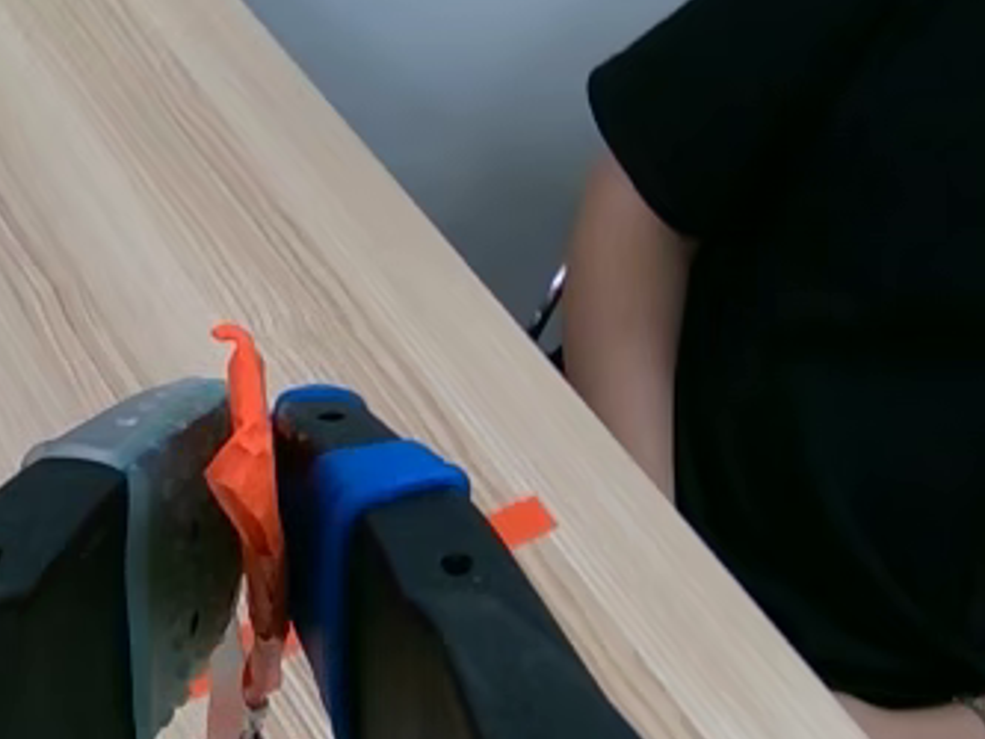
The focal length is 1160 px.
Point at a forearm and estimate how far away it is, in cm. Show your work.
Position in the image: (628, 261)
Endpoints: (566, 319), (678, 328)
Span in pixels = sqrt((678 - 566)**2 + (328 - 319)**2) = 112 px
Actual span ~ 7.3 cm
Depth = focal length * actual span / span in pixels = 1160 * 7.3 / 112 = 75.6 cm
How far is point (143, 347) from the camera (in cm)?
55.1
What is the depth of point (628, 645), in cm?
51.3
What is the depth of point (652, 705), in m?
0.495
